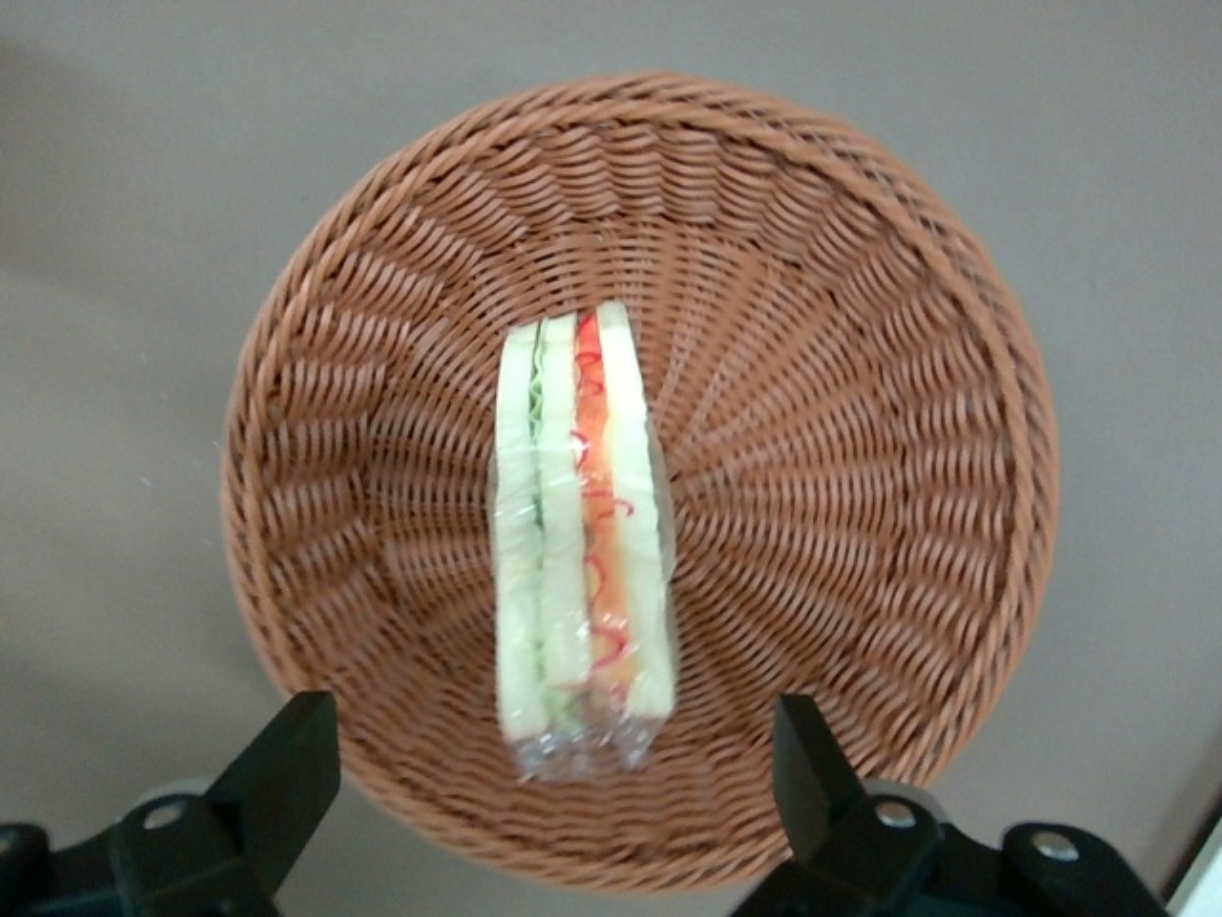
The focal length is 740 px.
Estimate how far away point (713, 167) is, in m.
0.256
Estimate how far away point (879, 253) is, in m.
0.255
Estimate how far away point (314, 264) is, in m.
0.250
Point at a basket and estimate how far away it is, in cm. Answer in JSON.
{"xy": [898, 383], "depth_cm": 28.7}
